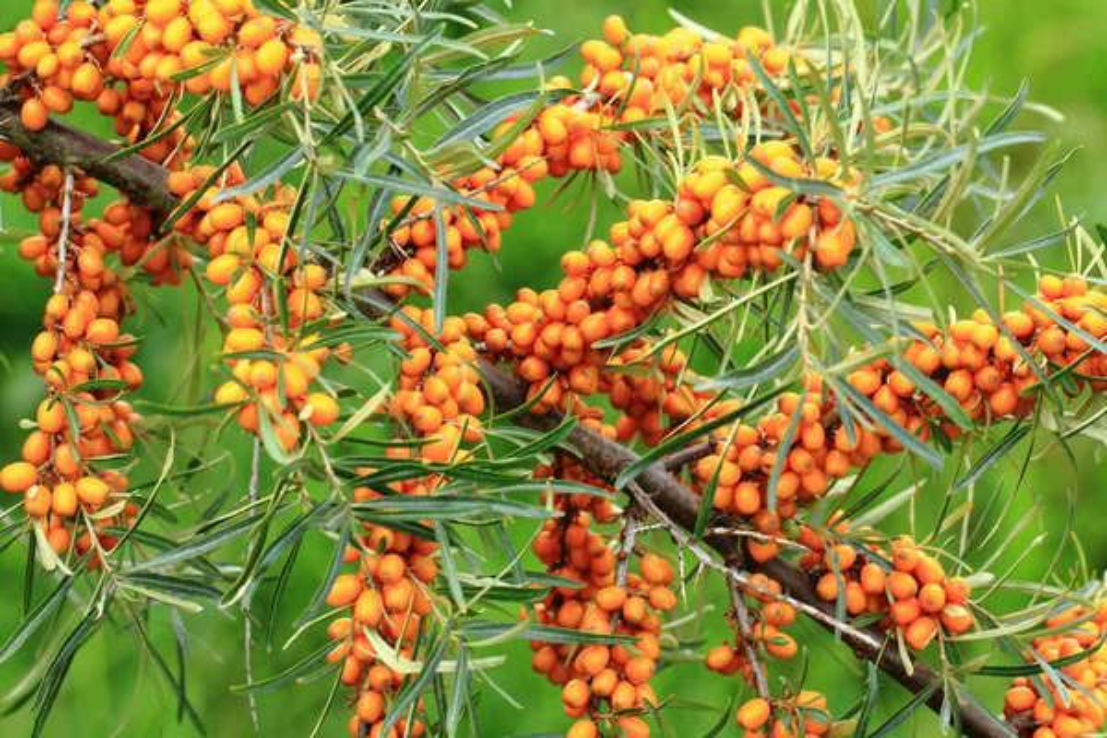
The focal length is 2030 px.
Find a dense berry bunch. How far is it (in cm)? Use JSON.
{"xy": [255, 303], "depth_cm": 51.9}
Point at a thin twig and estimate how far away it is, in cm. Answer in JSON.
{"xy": [749, 642], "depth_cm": 57.0}
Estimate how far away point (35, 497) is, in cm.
53.6
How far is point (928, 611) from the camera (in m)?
0.562
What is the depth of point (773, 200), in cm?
49.1
